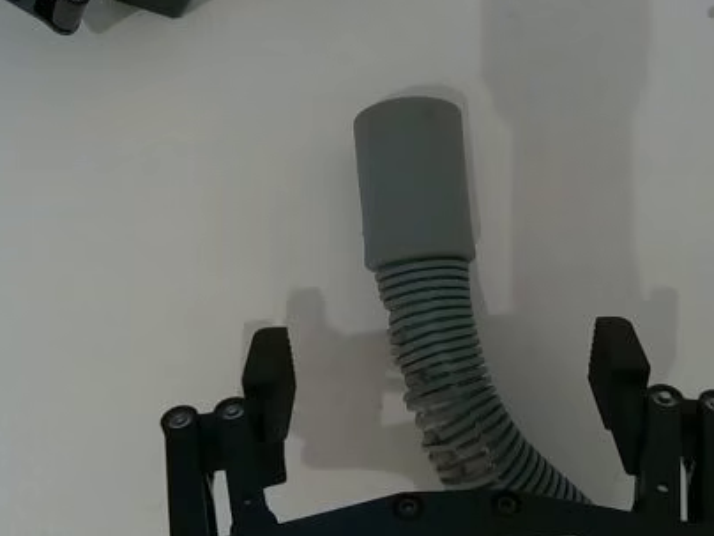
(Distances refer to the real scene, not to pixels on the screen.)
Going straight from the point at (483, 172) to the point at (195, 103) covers 7.3 centimetres.
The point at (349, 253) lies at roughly 16.7 centimetres from the camera.
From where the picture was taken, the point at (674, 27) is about 16.5 centimetres away.
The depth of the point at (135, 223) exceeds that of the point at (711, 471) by 4.2 centimetres.
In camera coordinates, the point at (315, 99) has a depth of 17.1 centimetres.
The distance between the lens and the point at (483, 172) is 16.5 centimetres.
